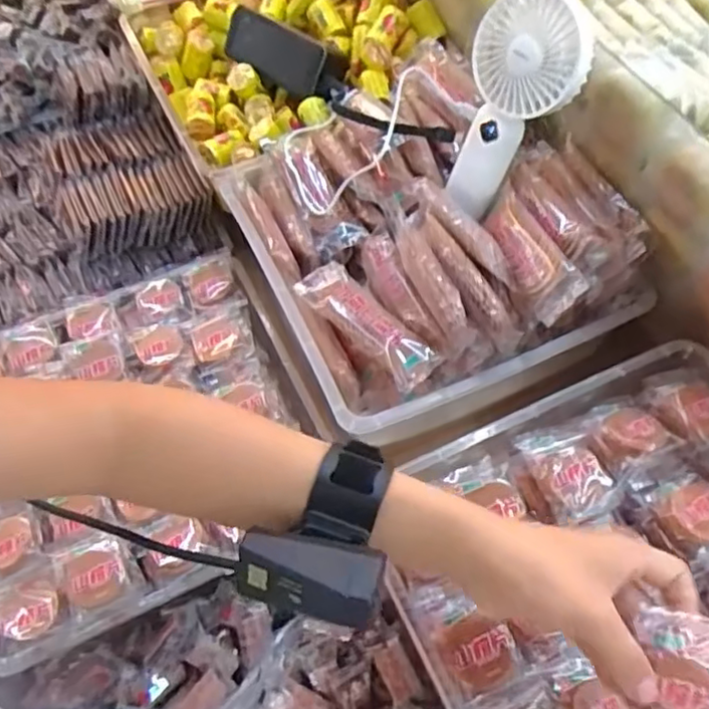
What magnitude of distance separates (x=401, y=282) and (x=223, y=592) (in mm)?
283

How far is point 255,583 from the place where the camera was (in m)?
0.313

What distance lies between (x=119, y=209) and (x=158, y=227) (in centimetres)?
4.2

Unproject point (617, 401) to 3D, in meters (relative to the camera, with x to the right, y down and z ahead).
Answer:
(0.201, 0.036, 0.501)

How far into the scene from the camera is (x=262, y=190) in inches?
23.79

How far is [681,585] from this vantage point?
34.2cm

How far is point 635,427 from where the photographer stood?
475 millimetres

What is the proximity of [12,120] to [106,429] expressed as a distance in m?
0.602

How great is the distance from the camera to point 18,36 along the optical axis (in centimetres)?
78.3

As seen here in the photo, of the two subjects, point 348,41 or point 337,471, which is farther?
point 348,41

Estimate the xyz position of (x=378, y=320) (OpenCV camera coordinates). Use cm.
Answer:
(1.9, -2.6, 51.3)

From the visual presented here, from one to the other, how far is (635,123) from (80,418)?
1.430ft

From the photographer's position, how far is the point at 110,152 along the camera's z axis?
0.698 meters

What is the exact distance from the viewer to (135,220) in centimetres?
65.9

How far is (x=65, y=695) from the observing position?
47.4 cm

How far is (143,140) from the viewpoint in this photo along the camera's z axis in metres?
0.712

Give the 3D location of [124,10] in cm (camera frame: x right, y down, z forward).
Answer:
(-26.7, -39.8, 75.8)

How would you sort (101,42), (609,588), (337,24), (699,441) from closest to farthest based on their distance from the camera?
(609,588), (699,441), (337,24), (101,42)

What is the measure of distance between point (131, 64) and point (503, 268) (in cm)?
48.2

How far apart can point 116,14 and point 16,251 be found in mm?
312

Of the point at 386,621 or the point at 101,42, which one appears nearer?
the point at 386,621

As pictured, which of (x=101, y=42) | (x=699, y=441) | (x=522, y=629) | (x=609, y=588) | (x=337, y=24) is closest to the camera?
(x=609, y=588)

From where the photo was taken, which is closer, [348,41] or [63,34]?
[348,41]
